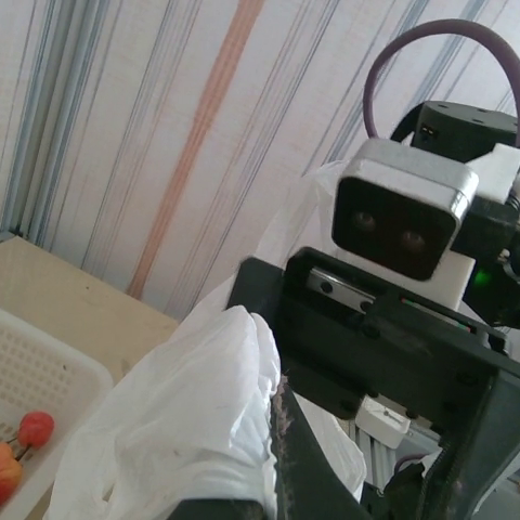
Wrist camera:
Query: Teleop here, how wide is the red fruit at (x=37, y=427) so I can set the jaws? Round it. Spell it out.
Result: three centimetres
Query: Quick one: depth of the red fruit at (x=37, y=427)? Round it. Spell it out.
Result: forty-five centimetres
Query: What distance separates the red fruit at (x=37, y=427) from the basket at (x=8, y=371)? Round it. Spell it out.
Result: eight centimetres
